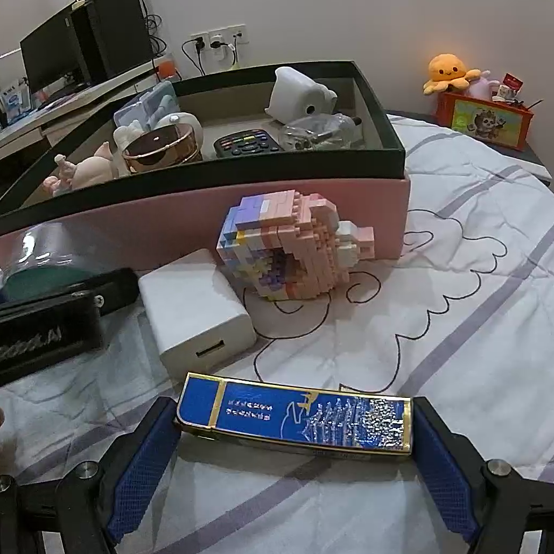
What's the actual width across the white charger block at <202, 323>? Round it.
4cm

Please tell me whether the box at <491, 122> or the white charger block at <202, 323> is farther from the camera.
the box

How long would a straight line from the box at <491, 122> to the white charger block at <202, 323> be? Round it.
118cm

